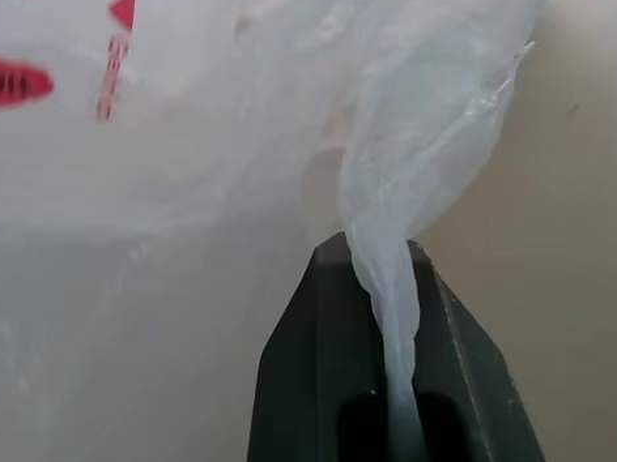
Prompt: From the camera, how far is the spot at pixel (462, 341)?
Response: 0.064 metres

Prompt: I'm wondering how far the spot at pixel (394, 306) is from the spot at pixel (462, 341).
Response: 0.009 metres

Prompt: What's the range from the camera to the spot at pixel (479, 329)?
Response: 0.067 metres

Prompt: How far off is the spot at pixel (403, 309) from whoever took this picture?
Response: 0.067 metres

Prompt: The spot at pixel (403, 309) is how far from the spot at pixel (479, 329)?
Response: 0.010 metres

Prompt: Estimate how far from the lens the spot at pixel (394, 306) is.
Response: 0.067 metres

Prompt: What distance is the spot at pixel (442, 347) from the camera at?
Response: 0.063 metres

